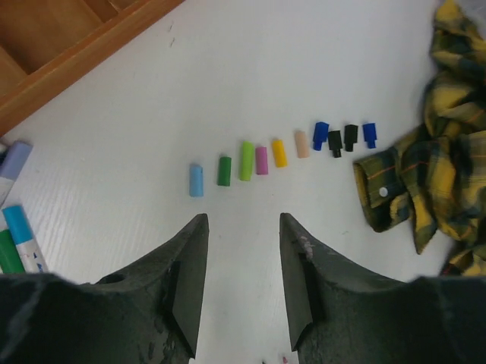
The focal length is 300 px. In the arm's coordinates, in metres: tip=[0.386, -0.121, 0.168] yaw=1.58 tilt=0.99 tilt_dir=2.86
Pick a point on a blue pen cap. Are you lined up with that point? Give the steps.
Blue pen cap: pixel (17, 223)
Going straight down, the gripper lands at: (181, 209)
Gap right in the image ≈ -0.131 m
Gap up in the image ≈ -0.008 m
Image right, in the arm's axes = (cos(yaw), sin(yaw)) = (cos(1.58), sin(1.58)) = (-0.009, 1.000)
Image up, in the arm's axes = (-sin(yaw), cos(yaw)) = (-1.000, -0.009)
Move = gap right · image right + gap up · image up = -0.131 · (-0.009, 1.000) + (-0.008) · (-1.000, -0.009) = (0.009, -0.131) m
Goal = tip + move = (0.386, -0.121) + (0.009, -0.131) = (0.395, -0.252) m
Length of the move = √(0.009² + (-0.131)²) = 0.131 m
Lined up (within 0.02 m)? 0.131 ≥ 0.02, so no
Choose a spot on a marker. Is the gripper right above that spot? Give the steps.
Marker: pixel (26, 244)
Going straight down, the gripper lands at: (181, 209)
Gap right in the image ≈ -0.125 m
Gap up in the image ≈ -0.025 m
Image right, in the arm's axes = (cos(yaw), sin(yaw)) = (cos(1.58), sin(1.58)) = (-0.009, 1.000)
Image up, in the arm's axes = (-sin(yaw), cos(yaw)) = (-1.000, -0.009)
Move = gap right · image right + gap up · image up = -0.125 · (-0.009, 1.000) + (-0.025) · (-1.000, -0.009) = (0.026, -0.125) m
Goal = tip + move = (0.386, -0.121) + (0.026, -0.125) = (0.412, -0.246) m
Length of the move = √(0.026² + (-0.125)²) = 0.128 m
Lined up (within 0.02 m)? 0.128 ≥ 0.02, so no
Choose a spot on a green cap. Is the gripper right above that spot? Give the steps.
Green cap: pixel (11, 263)
Going straight down, the gripper lands at: (181, 209)
Gap right in the image ≈ -0.135 m
Gap up in the image ≈ -0.039 m
Image right, in the arm's axes = (cos(yaw), sin(yaw)) = (cos(1.58), sin(1.58)) = (-0.009, 1.000)
Image up, in the arm's axes = (-sin(yaw), cos(yaw)) = (-1.000, -0.009)
Move = gap right · image right + gap up · image up = -0.135 · (-0.009, 1.000) + (-0.039) · (-1.000, -0.009) = (0.040, -0.135) m
Goal = tip + move = (0.386, -0.121) + (0.040, -0.135) = (0.426, -0.256) m
Length of the move = √(0.040² + (-0.135)²) = 0.141 m
Lined up (within 0.02 m)? 0.141 ≥ 0.02, so no
